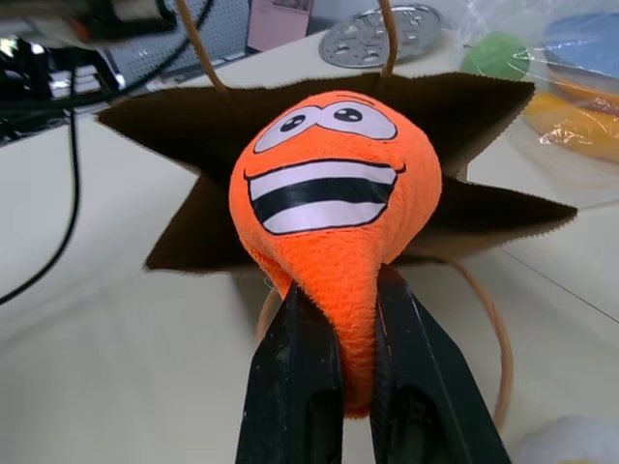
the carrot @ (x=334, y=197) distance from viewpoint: 83 mm.
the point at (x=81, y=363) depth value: 271 mm.
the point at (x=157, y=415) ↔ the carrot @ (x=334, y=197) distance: 222 mm.
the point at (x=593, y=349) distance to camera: 226 mm.
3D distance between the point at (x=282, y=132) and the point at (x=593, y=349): 235 mm.
